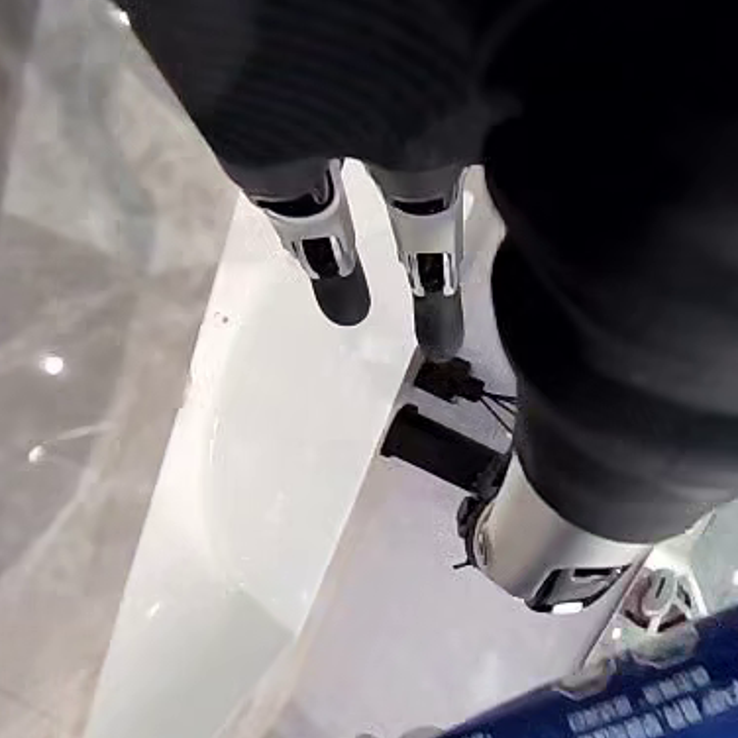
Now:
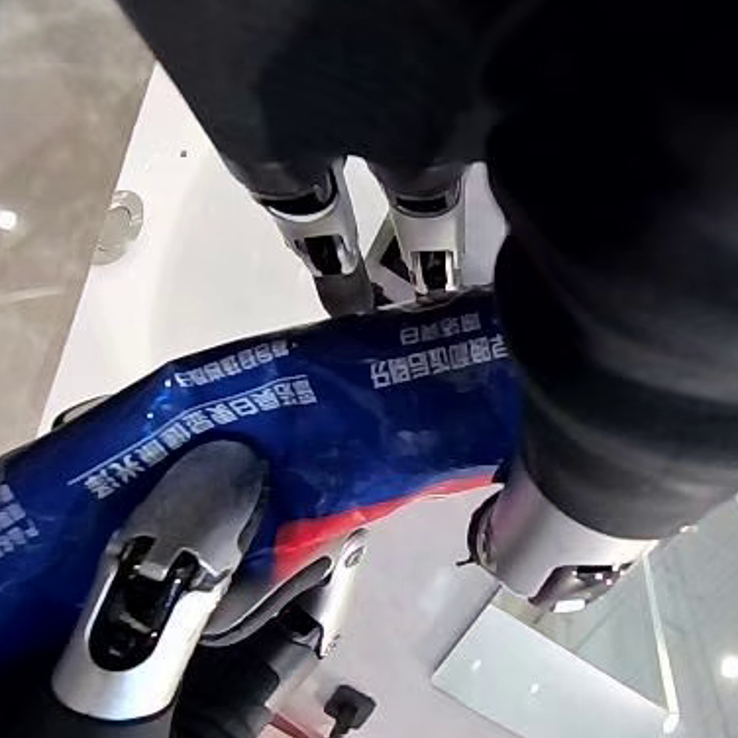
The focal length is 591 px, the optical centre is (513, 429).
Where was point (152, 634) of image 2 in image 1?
out of view
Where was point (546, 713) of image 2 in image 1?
out of view
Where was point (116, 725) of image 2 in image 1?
out of view
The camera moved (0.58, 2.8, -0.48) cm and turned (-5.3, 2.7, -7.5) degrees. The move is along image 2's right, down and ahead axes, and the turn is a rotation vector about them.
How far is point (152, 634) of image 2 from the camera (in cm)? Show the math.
Match in image 1: out of view, so can't triangulate
Estimated depth ≈ 8.5 cm
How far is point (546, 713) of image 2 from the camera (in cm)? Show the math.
Match in image 1: out of view, so can't triangulate
Estimated depth ≈ 79.2 cm
